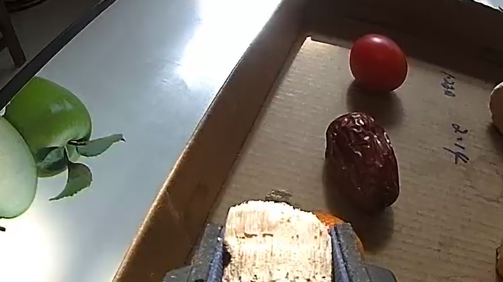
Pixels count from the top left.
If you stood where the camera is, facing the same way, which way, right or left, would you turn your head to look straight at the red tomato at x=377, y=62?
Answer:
right
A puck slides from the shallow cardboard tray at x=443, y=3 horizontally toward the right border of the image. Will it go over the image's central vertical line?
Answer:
no
